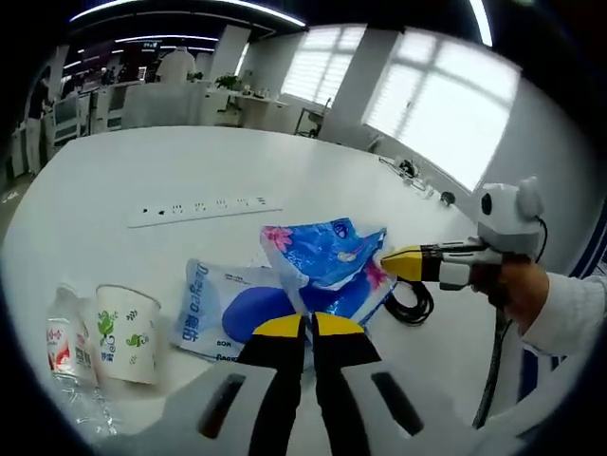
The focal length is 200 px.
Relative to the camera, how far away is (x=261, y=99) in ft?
8.523

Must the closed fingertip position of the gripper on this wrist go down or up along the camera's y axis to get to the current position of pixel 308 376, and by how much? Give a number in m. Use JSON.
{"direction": "down", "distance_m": 0.110}

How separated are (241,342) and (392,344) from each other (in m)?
0.203

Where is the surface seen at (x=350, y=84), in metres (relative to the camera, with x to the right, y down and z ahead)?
(0.627, -2.147, 2.433)

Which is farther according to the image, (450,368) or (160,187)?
(160,187)

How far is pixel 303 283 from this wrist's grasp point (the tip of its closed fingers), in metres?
0.014

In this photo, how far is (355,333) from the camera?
3.33 inches

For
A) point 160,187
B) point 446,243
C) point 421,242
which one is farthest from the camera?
point 421,242

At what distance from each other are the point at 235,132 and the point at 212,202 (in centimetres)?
53.3

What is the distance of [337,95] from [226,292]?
3.295m

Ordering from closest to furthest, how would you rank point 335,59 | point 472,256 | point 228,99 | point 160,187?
point 472,256 → point 160,187 → point 335,59 → point 228,99

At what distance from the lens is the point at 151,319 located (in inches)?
4.70

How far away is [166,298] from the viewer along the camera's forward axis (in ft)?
0.576

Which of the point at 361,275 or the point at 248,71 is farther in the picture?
the point at 248,71

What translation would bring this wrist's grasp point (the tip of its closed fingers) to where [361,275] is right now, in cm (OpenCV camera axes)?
(5.2, -0.4, 5.7)

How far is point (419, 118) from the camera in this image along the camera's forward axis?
6.128ft

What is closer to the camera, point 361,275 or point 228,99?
point 361,275

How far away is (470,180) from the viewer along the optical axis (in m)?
1.563

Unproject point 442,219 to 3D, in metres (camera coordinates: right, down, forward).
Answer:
(0.659, -0.030, 0.831)

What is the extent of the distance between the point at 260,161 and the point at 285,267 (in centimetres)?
49.5

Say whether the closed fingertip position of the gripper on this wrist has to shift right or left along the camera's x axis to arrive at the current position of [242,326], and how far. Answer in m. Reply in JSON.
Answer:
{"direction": "left", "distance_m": 0.068}

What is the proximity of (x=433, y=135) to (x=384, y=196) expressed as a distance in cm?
181.4

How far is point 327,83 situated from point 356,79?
0.673 meters

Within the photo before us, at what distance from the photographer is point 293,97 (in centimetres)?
343.1

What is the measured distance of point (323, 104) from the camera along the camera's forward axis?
295.2 cm

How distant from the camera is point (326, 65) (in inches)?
107.52

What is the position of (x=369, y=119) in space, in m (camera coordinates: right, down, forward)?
(0.834, -1.472, 2.396)
